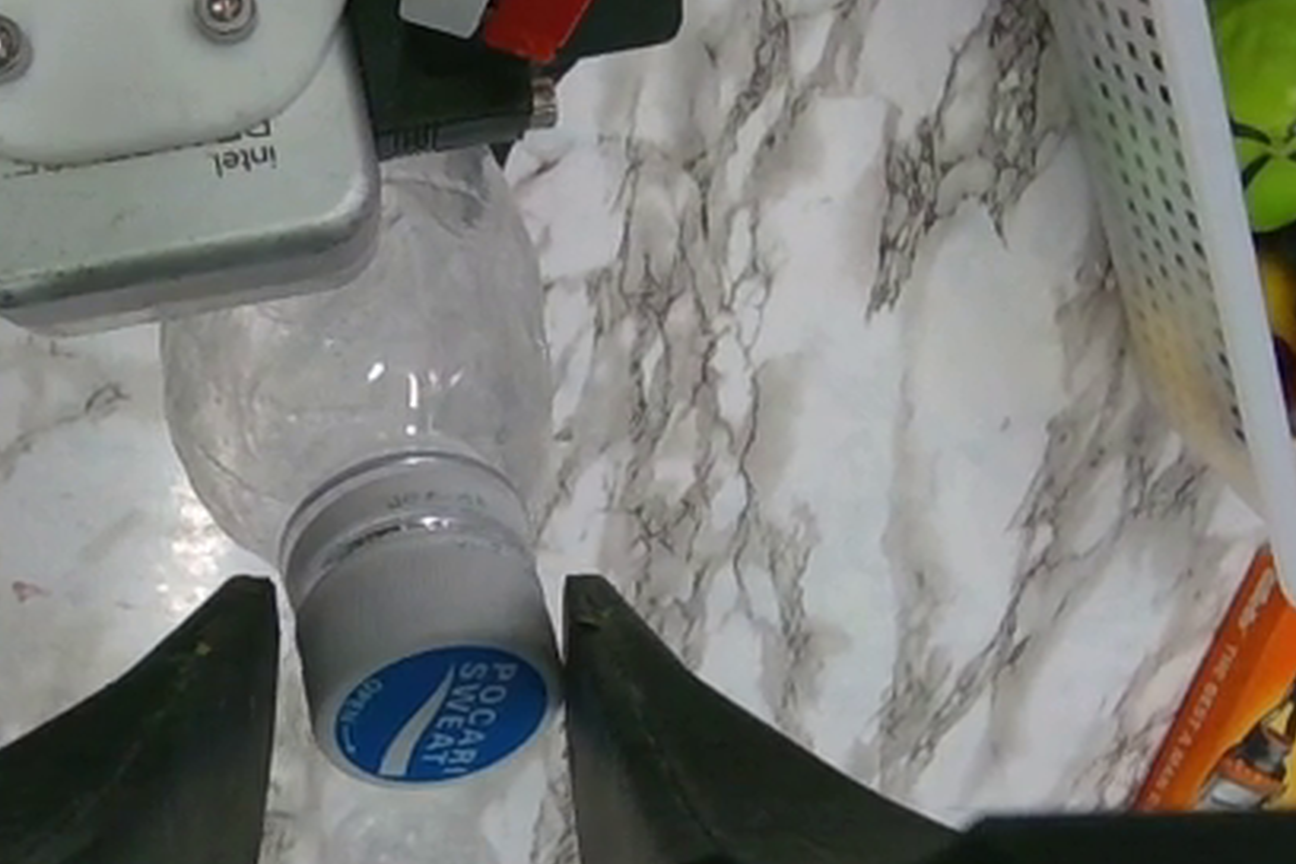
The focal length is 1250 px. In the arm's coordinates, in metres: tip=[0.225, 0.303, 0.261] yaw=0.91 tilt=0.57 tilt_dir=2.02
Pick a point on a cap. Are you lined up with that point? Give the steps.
Cap: at (430, 649)
Where the gripper would land: (418, 600)
Offset right in the picture ≈ -0.002 m
Offset up in the picture ≈ 0.003 m
Picture right, in the arm's axes = (cos(yaw), sin(yaw)) = (cos(0.91), sin(0.91)) = (0.614, 0.790)
Picture up, in the arm's axes = (-sin(yaw), cos(yaw)) = (-0.790, 0.614)
Move = offset right × picture right + offset up × picture up = -0.002 × (0.614, 0.790) + 0.003 × (-0.790, 0.614) = (-0.004, 0.000) m
Target = tip + move = (0.225, 0.303) + (-0.004, 0.000) = (0.221, 0.303) m
Distance to move = √((-0.004)² + 0.000²) = 0.004 m
Lined up (within 0.02 m)? 0.004 < 0.02, so yes
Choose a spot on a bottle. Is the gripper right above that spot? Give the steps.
Bottle: at (357, 427)
Where the gripper would land: (418, 600)
Offset right in the picture ≈ -0.004 m
Offset up in the picture ≈ 0.018 m
Picture right, in the arm's axes = (cos(yaw), sin(yaw)) = (cos(0.91), sin(0.91)) = (0.614, 0.790)
Picture up, in the arm's axes = (-sin(yaw), cos(yaw)) = (-0.790, 0.614)
Move = offset right × picture right + offset up × picture up = -0.004 × (0.614, 0.790) + 0.018 × (-0.790, 0.614) = (-0.017, 0.008) m
Target = tip + move = (0.225, 0.303) + (-0.017, 0.008) = (0.208, 0.311) m
Distance to move = √((-0.017)² + 0.008²) = 0.019 m
Lined up (within 0.02 m)? 0.019 < 0.02, so yes
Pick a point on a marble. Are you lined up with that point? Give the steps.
Marble: at (865, 459)
Where the gripper would land: (418, 600)
Offset right in the picture ≈ 0.232 m
Offset up in the picture ≈ -0.105 m, ignoring height (the point only appears above the landing spot because of the viewpoint)
Picture right, in the arm's axes = (cos(yaw), sin(yaw)) = (cos(0.91), sin(0.91)) = (0.614, 0.790)
Picture up, in the arm's axes = (-sin(yaw), cos(yaw)) = (-0.790, 0.614)
Move = offset right × picture right + offset up × picture up = 0.232 × (0.614, 0.790) + (-0.105) × (-0.790, 0.614) = (0.225, 0.119) m
Target = tip + move = (0.225, 0.303) + (0.225, 0.119) = (0.450, 0.422) m
Distance to move = √(0.225² + 0.119²) = 0.255 m
Lined up (within 0.02 m)? 0.255 ≥ 0.02, so no
